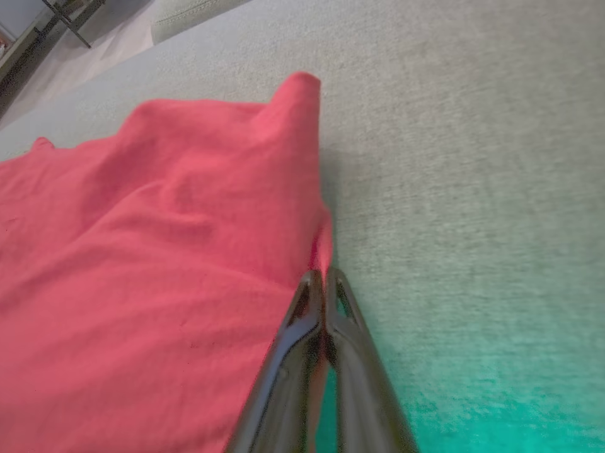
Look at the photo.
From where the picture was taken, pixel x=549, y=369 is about 8 centimetres away.
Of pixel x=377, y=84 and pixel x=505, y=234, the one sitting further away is pixel x=377, y=84.
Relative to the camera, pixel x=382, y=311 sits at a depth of 11 centimetres.
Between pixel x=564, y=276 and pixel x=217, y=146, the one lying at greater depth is pixel x=217, y=146.
